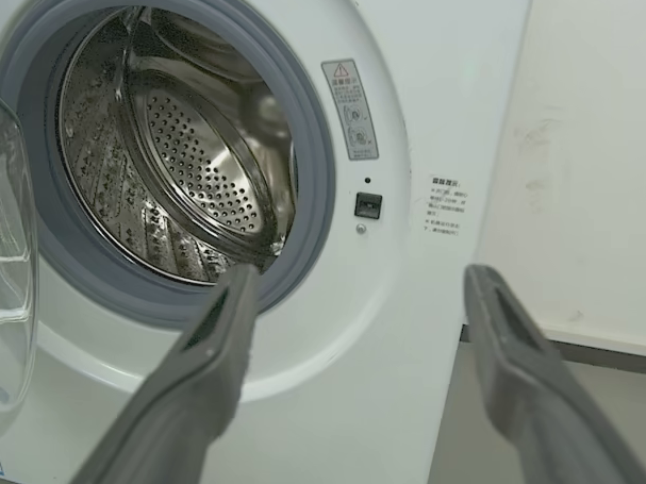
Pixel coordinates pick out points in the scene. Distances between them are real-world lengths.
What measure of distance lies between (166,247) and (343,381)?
1.433ft

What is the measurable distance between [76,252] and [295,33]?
33.7cm

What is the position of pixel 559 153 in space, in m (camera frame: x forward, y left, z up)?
(0.926, -0.422, 0.160)

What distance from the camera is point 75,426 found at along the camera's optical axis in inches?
24.66

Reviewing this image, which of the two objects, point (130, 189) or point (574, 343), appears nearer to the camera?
point (130, 189)

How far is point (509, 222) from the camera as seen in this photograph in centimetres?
99.8

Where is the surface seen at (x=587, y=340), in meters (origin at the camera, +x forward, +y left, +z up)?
(1.042, -0.539, -0.202)

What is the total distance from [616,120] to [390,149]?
0.654m

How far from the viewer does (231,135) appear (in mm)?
858

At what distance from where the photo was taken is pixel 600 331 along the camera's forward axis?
3.398 ft

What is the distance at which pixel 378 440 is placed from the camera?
526 mm

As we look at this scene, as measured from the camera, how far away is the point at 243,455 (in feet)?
1.902

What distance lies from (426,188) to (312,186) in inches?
3.94

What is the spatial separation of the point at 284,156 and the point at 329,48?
438 mm

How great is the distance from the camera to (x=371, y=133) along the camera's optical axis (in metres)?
0.429

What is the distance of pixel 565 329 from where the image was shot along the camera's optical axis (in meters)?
1.050

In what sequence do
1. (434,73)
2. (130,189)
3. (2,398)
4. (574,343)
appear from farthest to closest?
(574,343) → (130,189) → (434,73) → (2,398)

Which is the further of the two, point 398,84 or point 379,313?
point 379,313

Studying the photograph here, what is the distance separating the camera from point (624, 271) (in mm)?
977

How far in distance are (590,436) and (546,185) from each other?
3.174 feet

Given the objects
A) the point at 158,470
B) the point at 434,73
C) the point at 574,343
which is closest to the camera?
the point at 158,470

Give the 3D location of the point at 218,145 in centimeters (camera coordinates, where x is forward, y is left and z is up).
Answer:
(86.7, 17.1, 15.8)

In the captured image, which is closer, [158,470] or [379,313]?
[158,470]
